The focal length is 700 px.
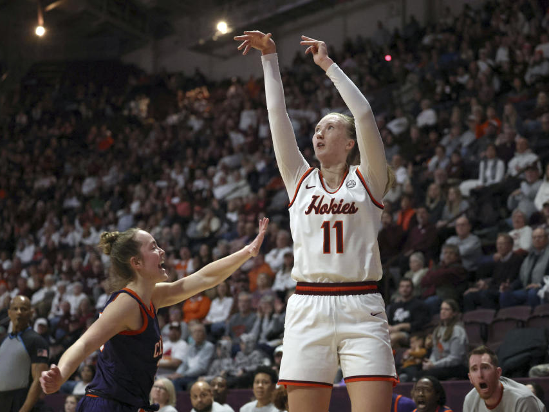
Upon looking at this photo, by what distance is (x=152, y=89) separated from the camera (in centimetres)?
2085

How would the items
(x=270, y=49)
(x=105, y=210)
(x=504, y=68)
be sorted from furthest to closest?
(x=105, y=210), (x=504, y=68), (x=270, y=49)

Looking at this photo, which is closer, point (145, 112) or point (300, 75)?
point (300, 75)

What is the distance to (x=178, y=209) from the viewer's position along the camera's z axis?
1396 cm

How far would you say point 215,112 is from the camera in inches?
700

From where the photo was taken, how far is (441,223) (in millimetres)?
9385

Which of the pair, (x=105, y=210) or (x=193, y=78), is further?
(x=193, y=78)

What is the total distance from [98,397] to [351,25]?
15799 mm

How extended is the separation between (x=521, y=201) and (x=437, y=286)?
182 cm

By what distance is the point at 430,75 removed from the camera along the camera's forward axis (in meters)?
13.0

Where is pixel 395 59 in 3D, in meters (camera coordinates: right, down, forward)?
(2.56, -3.10, 14.73)

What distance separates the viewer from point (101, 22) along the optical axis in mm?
20382

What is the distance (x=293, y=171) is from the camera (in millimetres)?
3429

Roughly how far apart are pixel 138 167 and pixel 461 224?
1013 cm

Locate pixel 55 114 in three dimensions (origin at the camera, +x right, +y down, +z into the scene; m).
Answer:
(-6.51, -2.70, 20.79)

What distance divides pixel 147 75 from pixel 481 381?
60.1ft

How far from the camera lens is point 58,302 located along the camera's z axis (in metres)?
12.7

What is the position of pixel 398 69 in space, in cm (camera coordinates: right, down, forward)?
(251, -278, 1416)

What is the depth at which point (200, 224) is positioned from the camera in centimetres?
1306

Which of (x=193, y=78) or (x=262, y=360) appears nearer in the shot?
(x=262, y=360)

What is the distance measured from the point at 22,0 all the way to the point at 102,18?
261cm

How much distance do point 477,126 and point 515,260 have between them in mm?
3379

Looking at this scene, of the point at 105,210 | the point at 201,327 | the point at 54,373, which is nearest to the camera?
the point at 54,373
